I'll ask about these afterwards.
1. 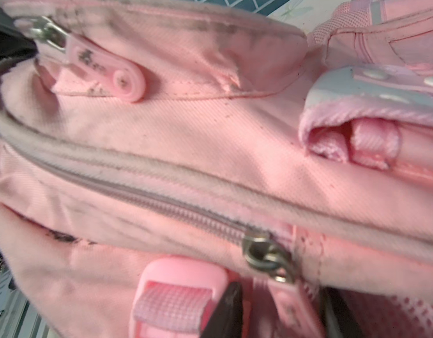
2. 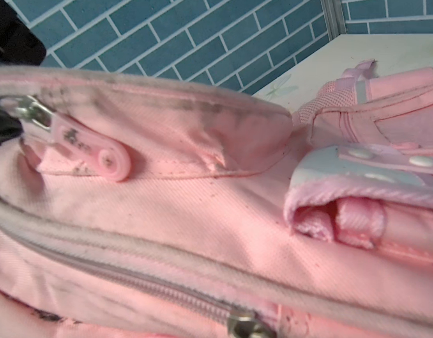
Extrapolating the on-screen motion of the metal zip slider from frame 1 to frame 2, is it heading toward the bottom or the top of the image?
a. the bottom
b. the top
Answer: a
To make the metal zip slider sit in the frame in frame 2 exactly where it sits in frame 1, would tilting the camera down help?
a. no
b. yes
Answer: b
